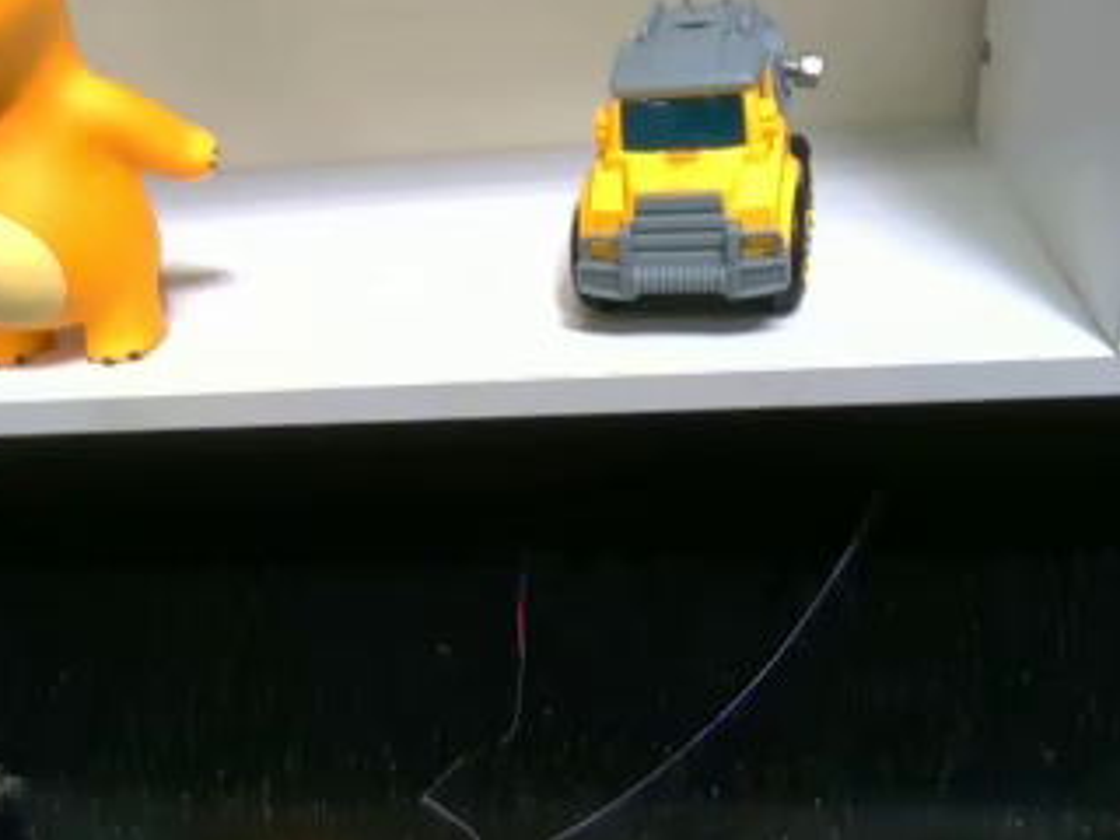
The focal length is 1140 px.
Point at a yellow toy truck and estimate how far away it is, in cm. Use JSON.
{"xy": [694, 218], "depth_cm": 28.5}
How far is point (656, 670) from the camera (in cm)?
34.3
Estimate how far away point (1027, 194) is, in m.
0.34
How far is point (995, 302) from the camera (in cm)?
30.2
